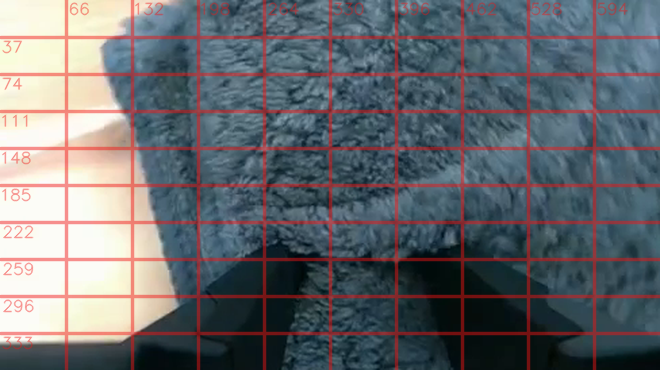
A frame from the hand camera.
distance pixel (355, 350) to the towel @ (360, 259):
21 mm.
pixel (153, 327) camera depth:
62 mm.
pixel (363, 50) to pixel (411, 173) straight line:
32 mm.
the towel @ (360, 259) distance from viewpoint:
101 mm.
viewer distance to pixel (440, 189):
101 mm.
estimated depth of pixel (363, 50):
104 mm.
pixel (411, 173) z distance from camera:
104 mm.
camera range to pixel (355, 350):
100 mm.
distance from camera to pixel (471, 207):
100 mm.
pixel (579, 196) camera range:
104 mm.
